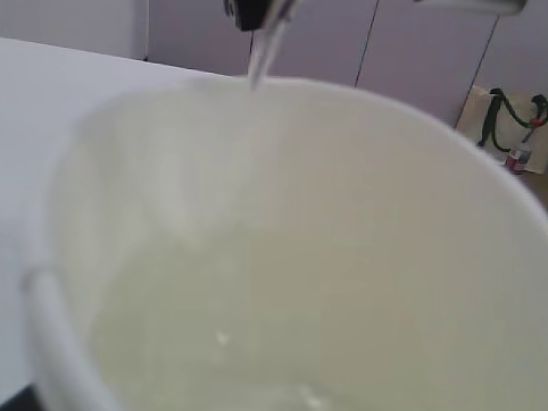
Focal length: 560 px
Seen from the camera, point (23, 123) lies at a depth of 36 cm.
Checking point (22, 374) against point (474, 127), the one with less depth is point (22, 374).
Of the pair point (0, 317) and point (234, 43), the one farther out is point (234, 43).
